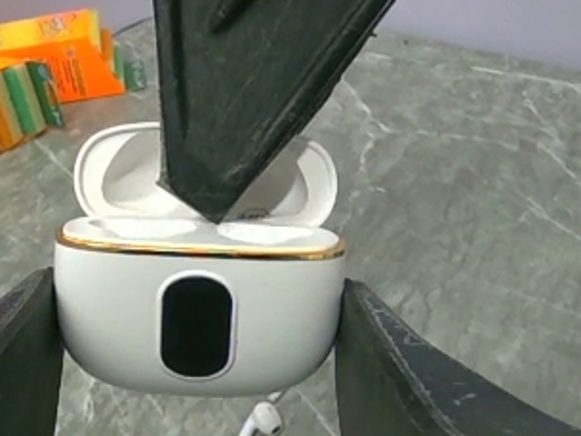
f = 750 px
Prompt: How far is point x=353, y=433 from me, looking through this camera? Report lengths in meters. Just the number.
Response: 0.12

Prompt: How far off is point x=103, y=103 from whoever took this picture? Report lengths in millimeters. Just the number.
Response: 730

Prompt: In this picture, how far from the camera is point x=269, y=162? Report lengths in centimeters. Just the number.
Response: 14

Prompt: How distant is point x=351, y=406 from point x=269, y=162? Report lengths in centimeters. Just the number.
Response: 5

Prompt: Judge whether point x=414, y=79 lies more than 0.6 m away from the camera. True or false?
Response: True.

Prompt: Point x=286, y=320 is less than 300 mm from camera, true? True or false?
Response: True.

